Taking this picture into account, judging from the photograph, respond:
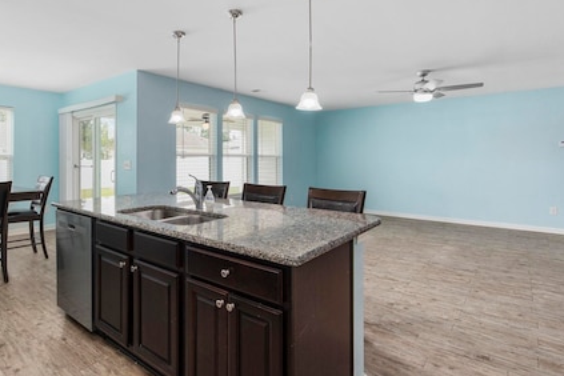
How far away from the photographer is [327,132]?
27.4 ft

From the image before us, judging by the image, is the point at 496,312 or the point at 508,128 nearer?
the point at 496,312

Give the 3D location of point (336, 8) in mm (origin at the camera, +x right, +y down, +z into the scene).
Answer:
(423, -1468, 2678)

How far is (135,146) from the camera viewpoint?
4.16 m

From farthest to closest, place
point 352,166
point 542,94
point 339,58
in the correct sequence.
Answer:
1. point 352,166
2. point 542,94
3. point 339,58

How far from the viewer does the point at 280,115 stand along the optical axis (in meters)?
7.10

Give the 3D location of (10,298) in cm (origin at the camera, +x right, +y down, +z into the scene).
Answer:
(-248, 100, 275)

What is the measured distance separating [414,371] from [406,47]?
310 cm

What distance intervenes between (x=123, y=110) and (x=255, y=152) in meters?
2.84

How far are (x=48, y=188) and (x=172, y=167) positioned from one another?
64.4 inches

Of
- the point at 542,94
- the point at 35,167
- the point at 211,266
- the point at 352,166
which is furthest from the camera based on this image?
the point at 352,166

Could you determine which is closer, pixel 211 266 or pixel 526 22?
pixel 211 266

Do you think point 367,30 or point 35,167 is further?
point 35,167

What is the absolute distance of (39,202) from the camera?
3.98 metres

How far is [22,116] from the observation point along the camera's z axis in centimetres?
476

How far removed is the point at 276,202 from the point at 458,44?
260 cm

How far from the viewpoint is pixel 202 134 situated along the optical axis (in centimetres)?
539

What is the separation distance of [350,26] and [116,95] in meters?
3.17

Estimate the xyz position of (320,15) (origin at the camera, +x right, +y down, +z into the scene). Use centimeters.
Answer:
(31, -148, 279)

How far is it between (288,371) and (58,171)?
222 inches

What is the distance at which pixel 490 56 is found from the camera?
4.27 metres

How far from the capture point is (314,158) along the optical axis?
8.50m

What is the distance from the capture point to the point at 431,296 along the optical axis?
3.46 m
